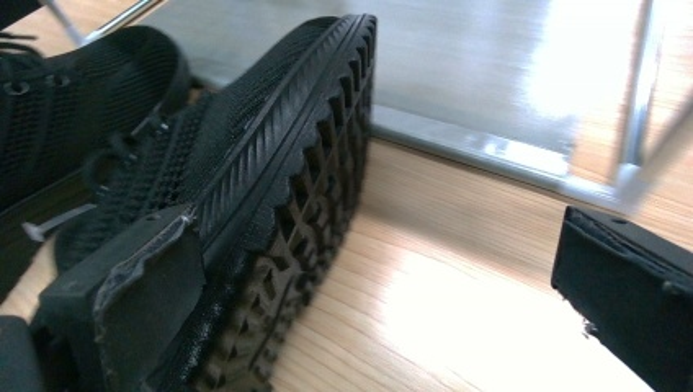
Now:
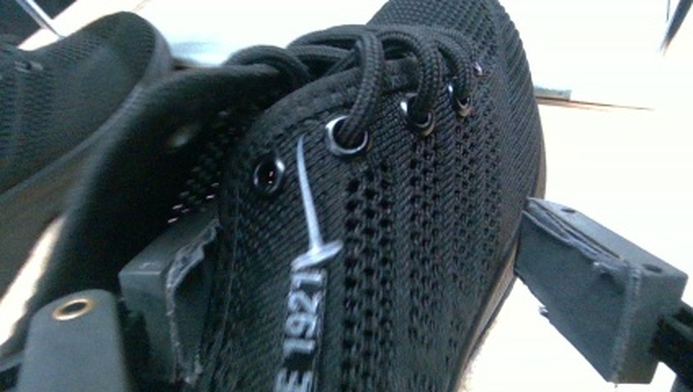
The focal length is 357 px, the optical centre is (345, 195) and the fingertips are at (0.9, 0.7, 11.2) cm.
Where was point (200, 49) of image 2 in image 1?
[217, 70]
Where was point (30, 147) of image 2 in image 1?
[48, 159]
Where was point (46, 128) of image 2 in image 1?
[67, 141]
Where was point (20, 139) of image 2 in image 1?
[41, 151]
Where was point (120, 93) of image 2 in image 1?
[141, 111]
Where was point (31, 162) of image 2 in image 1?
[48, 172]
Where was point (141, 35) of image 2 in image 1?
[165, 54]
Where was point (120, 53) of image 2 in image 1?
[145, 70]
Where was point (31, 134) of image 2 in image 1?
[52, 147]
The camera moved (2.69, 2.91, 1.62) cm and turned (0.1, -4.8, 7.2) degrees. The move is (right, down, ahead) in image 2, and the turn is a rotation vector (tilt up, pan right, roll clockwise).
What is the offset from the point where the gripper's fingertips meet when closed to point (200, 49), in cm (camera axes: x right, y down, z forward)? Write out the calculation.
Match in image 1: (217, 70)
Lens distortion: small
Corrected for the turn = (217, 70) rotated by (-0.1, 4.8, -7.2) degrees = (236, 89)
Parallax in y = 89 - 49 = 40 px
Pixels from centre = 89 - 195 = -106 px
Depth = (focal length · move down - pixels from centre · move ahead) / parallax = (357 · 2.91 - (-106) · 1.62) / 40 = (1038.87 - (-171.72)) / 40 = 1210.59 / 40 = 30.3 cm
Right of the camera ≈ -12.4 cm
Down from the camera ≈ -12.5 cm
Offset = (right, down, depth) - fingertips = (-12.4, -12.5, 30.3) - (0.9, 0.7, 11.2) = (-13.3, -13.2, 19.1) cm
If I closed now, would that point be between the fingertips? no
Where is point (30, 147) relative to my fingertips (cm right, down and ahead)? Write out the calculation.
Match in image 1: (48, 159)
Lens distortion: small
Corrected for the turn = (48, 159) rotated by (-0.1, 4.8, -7.2) degrees = (93, 195)
Parallax in x = 93 - 30 = 63 px
Pixels from centre = 93 - 345 = -252 px
Depth = (focal length · move right - pixels from centre · move ahead) / parallax = (357 · 2.69 - (-252) · 1.62) / 63 = (960.33 - (-408.24)) / 63 = 1368.57 / 63 = 21.7 cm
Right of the camera ≈ -19.4 cm
Down from the camera ≈ -2.9 cm
Offset = (right, down, depth) - fingertips = (-19.4, -2.9, 21.7) - (0.9, 0.7, 11.2) = (-20.3, -3.6, 10.5) cm
If I closed now, would that point be between the fingertips? no
